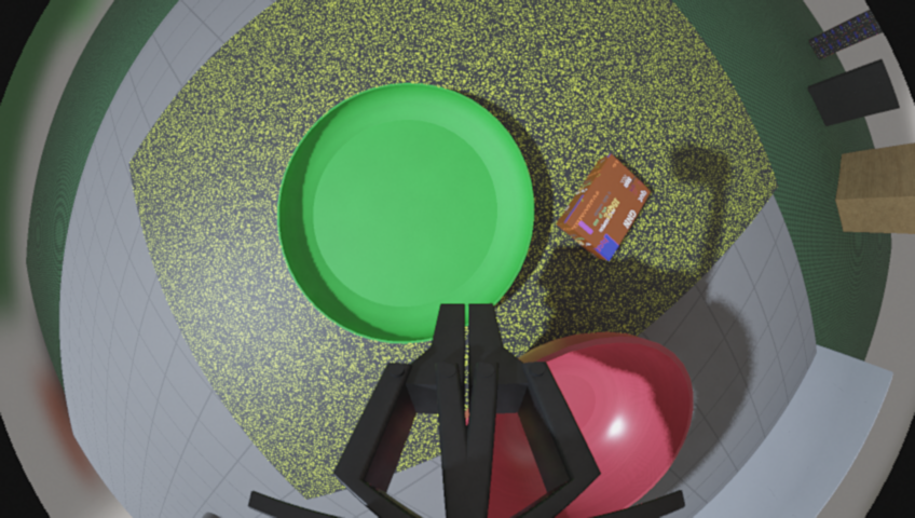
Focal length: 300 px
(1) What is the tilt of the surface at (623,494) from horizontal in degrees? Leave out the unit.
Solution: 80
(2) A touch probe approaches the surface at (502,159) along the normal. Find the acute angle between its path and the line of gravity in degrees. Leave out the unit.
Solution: 31
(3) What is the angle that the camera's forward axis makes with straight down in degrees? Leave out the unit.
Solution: 4
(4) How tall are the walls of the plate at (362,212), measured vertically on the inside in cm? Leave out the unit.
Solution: 1.5
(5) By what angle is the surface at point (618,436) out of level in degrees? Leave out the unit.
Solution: 49
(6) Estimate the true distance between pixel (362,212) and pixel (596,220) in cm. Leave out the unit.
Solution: 13.6
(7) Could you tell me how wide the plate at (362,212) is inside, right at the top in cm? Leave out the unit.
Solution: 14.7
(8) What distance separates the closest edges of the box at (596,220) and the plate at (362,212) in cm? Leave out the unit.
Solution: 1.9
